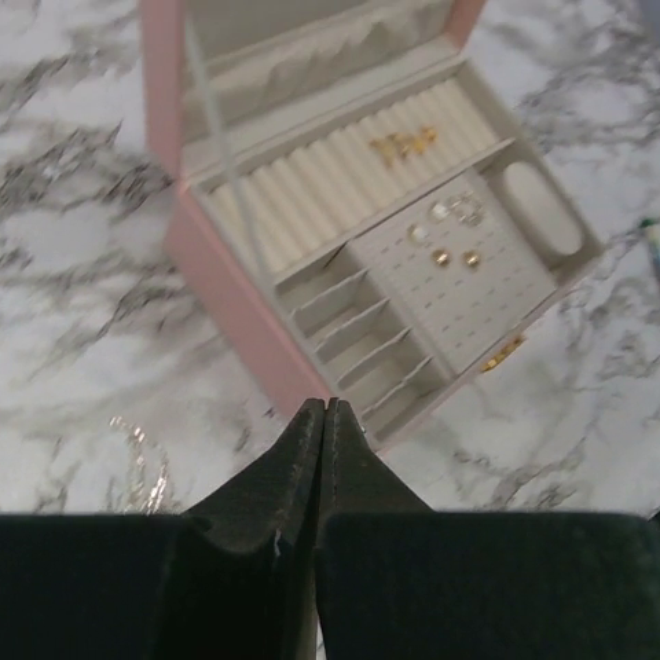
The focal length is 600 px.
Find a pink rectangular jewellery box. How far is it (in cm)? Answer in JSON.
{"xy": [381, 241], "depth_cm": 34.3}
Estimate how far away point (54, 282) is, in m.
0.338
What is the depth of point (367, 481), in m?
0.092
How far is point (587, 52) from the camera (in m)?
0.599
